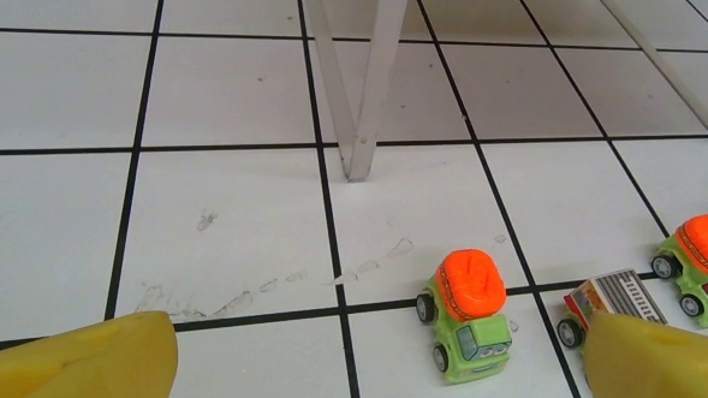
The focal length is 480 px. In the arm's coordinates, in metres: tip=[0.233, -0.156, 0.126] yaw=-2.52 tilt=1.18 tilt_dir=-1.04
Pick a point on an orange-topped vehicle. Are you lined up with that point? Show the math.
Orange-topped vehicle: pixel (706, 255)
Going straight down, the gripper lands: below the image
Gap right in the image: about 0.185 m
Gap up in the image: about 0.084 m
Image right, in the arm's axes = (cos(yaw), sin(yaw)) = (cos(-2.52), sin(-2.52)) = (-0.813, -0.582)
Image up, in the arm's axes = (-sin(yaw), cos(yaw)) = (0.582, -0.813)
Move = gap right * image right + gap up * image up = 0.185 * (-0.813, -0.582) + 0.084 * (0.582, -0.813) = (-0.102, -0.176) m
New position = tip + move = (0.233, -0.156) + (-0.102, -0.176) = (0.131, -0.332) m
Length of the move = sqrt((-0.102)^2 + (-0.176)^2) = 0.203 m
Lined up (within 0.02 m)? 0.203 >= 0.02, so no
